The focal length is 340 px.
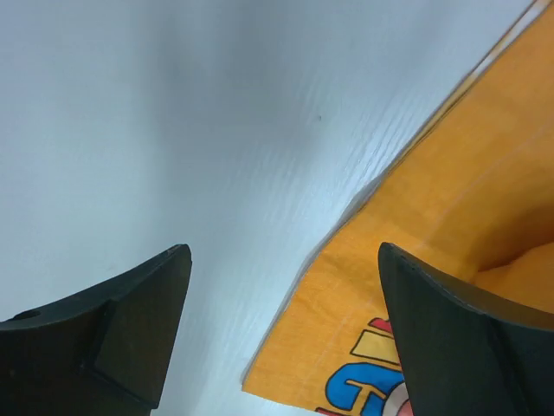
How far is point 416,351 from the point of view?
0.106 meters

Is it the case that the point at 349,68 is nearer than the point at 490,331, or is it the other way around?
the point at 490,331

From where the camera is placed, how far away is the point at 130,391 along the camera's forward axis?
0.305 feet

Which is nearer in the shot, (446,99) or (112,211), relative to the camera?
(446,99)

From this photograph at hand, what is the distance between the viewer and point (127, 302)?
0.091 metres

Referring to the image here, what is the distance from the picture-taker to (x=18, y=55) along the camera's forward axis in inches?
6.54

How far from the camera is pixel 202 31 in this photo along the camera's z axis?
0.163 metres

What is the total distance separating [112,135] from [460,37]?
0.189m

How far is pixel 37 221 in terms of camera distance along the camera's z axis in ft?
0.684

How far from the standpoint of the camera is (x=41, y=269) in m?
0.225

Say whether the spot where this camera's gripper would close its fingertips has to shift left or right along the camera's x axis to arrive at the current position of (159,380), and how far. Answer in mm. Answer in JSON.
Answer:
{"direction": "left", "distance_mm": 43}

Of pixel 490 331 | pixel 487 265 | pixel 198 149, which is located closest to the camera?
pixel 490 331

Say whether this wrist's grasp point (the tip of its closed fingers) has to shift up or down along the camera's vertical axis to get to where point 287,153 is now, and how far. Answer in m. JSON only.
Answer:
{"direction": "up", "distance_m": 0.050}

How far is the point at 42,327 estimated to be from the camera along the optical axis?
0.202 ft

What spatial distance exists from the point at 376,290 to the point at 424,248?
45 mm

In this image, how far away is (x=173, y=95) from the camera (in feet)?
0.579

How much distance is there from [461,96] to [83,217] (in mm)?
231

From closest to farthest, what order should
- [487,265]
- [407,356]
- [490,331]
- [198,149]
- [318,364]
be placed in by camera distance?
[490,331] < [407,356] < [198,149] < [487,265] < [318,364]

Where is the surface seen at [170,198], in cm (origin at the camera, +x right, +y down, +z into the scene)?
(-6.6, -0.6, 20.3)

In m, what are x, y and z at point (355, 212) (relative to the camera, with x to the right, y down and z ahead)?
(0.046, 0.003, 0.211)

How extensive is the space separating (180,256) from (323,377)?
20.2 cm

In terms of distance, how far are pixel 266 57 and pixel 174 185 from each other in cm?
8.9

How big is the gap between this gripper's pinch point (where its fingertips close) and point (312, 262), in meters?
0.081

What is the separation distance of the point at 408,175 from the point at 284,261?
0.311ft

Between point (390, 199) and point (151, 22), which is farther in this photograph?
point (390, 199)

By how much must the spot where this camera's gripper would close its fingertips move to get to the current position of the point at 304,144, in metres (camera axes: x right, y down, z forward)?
(0.012, -0.055, 0.040)

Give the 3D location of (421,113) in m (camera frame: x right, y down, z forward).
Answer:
(0.076, -0.052, 0.184)
